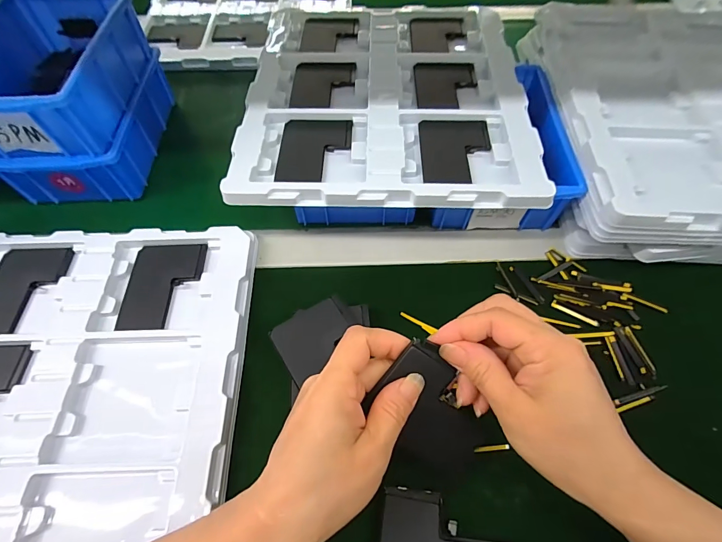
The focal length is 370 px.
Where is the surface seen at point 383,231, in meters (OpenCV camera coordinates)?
(0.024, -0.040, 0.389)

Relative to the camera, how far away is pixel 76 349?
0.979ft

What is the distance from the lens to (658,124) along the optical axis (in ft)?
1.215

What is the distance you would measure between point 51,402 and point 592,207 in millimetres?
462

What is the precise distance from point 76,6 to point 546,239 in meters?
0.558

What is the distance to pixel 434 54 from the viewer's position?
434mm

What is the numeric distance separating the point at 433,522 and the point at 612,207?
0.274 m

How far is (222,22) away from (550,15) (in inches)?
18.30

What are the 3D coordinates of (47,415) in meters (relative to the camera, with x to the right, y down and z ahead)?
(-0.234, 0.108, 0.270)

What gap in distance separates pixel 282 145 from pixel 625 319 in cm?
34.6

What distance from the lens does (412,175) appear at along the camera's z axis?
334mm

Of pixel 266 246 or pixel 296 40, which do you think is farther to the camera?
pixel 296 40

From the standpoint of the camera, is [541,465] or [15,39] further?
[15,39]

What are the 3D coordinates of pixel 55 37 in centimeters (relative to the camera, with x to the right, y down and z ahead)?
(-34.5, -26.2, 43.1)

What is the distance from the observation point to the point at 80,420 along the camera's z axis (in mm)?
275

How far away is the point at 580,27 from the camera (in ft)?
1.420

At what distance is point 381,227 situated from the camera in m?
0.390

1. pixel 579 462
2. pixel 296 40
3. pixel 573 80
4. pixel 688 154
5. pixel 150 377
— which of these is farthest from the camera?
pixel 296 40

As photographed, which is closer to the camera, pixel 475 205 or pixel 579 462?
pixel 579 462

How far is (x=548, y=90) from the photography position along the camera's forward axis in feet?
1.351

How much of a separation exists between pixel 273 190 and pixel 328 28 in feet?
0.894

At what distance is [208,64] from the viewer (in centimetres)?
53.4

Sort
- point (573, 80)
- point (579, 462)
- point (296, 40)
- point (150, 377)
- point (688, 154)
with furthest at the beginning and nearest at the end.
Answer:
point (296, 40), point (573, 80), point (688, 154), point (150, 377), point (579, 462)
